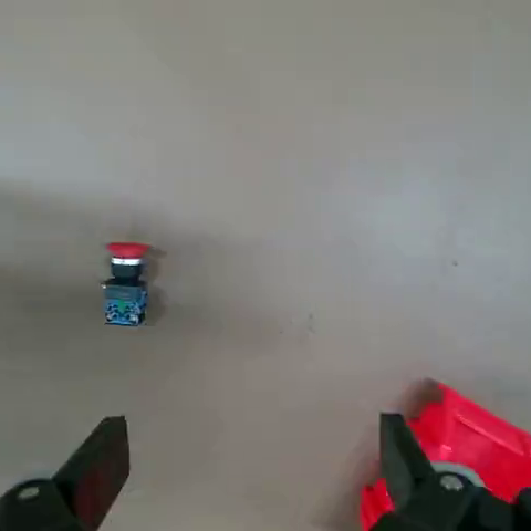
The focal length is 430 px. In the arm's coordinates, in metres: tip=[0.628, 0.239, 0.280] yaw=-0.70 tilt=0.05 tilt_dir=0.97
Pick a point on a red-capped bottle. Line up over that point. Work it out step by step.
Red-capped bottle: pixel (125, 285)
Going straight down, the gripper lands at: (275, 305)
Error right in the picture ≈ -0.141 m
Error up in the picture ≈ 0.022 m
Picture right, in the arm's axes = (cos(yaw), sin(yaw)) = (cos(-0.70), sin(-0.70)) = (0.765, -0.644)
Picture up, in the arm's axes = (-sin(yaw), cos(yaw)) = (0.644, 0.765)
Move = error right * picture right + error up * picture up = -0.141 * (0.765, -0.644) + 0.022 * (0.644, 0.765) = (-0.094, 0.108) m
New position = tip + move = (0.628, 0.239) + (-0.094, 0.108) = (0.534, 0.347) m
Length of the move = sqrt((-0.094)^2 + 0.108^2) = 0.143 m
Lined up before the move (within 0.02 m)? 0.143 >= 0.02, so no
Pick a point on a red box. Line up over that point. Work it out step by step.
Red box: pixel (456, 453)
Going straight down, the gripper lands at: (275, 305)
Error right in the picture ≈ 0.174 m
Error up in the picture ≈ -0.140 m
Picture right, in the arm's axes = (cos(yaw), sin(yaw)) = (cos(-0.70), sin(-0.70)) = (0.765, -0.644)
Picture up, in the arm's axes = (-sin(yaw), cos(yaw)) = (0.644, 0.765)
Move = error right * picture right + error up * picture up = 0.174 * (0.765, -0.644) + (-0.140) * (0.644, 0.765) = (0.043, -0.219) m
New position = tip + move = (0.628, 0.239) + (0.043, -0.219) = (0.671, 0.020) m
Length of the move = sqrt(0.043^2 + (-0.219)^2) = 0.223 m
Lined up before the move (within 0.02 m)? 0.223 >= 0.02, so no
